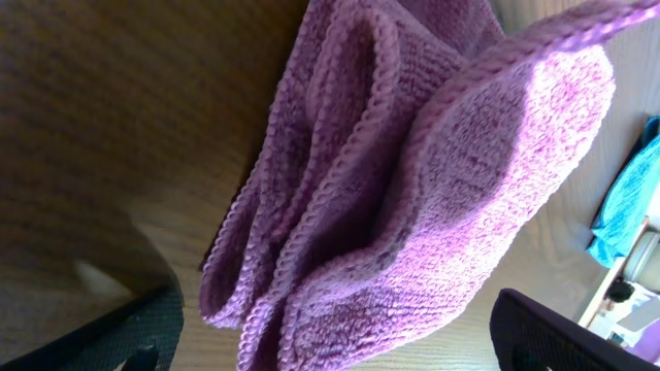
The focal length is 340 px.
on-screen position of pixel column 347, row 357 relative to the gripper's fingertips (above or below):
Below.
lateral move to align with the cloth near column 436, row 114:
Right by 0.9 inches.
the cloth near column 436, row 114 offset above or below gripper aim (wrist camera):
Up by 2.2 inches.
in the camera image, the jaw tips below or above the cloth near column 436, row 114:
Below.
